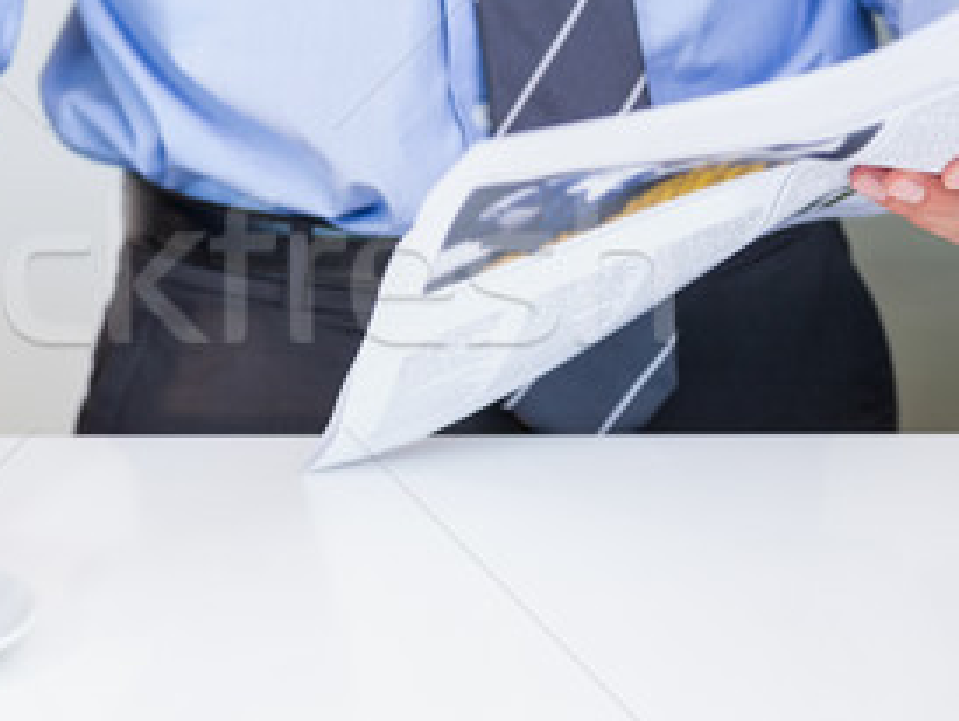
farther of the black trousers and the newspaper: black trousers
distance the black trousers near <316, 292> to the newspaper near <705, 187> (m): 0.37
